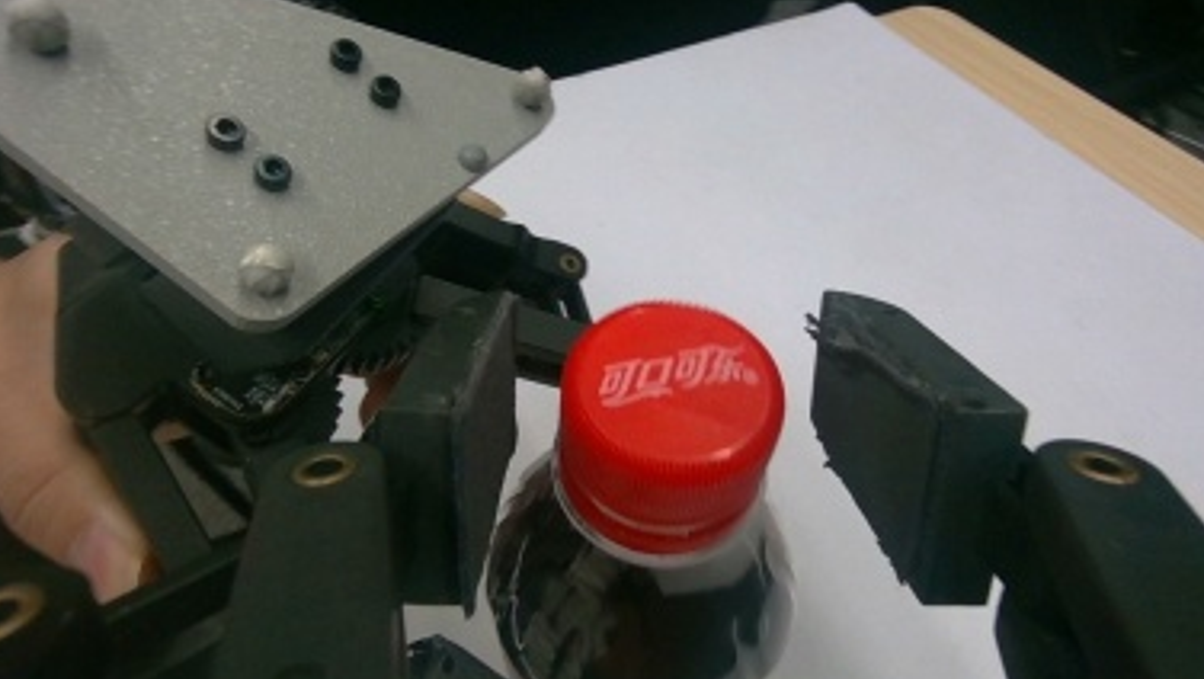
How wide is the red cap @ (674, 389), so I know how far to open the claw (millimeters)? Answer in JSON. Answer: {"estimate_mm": 31}
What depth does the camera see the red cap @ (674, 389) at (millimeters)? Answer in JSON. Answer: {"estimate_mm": 102}
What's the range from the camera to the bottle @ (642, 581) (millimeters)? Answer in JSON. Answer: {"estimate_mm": 110}
